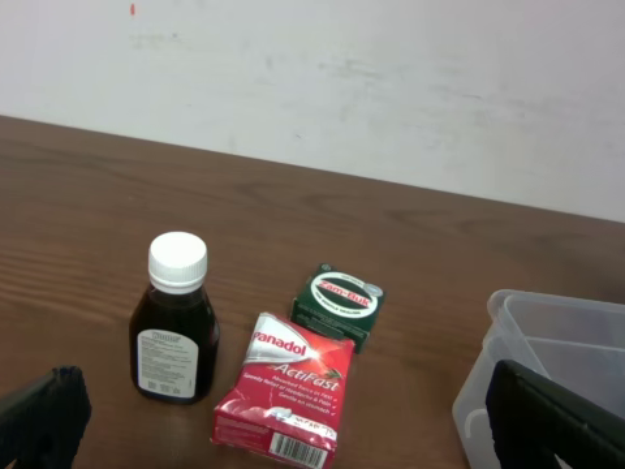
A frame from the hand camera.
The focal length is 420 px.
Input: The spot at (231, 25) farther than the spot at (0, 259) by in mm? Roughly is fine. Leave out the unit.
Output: 186
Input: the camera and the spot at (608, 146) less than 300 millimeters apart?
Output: no
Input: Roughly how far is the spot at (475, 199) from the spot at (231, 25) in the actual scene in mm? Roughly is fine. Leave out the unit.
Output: 420
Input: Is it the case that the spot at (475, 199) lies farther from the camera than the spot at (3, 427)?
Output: yes
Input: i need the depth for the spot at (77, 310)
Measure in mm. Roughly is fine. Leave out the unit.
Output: 305
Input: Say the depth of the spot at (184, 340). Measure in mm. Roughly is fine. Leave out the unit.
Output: 230
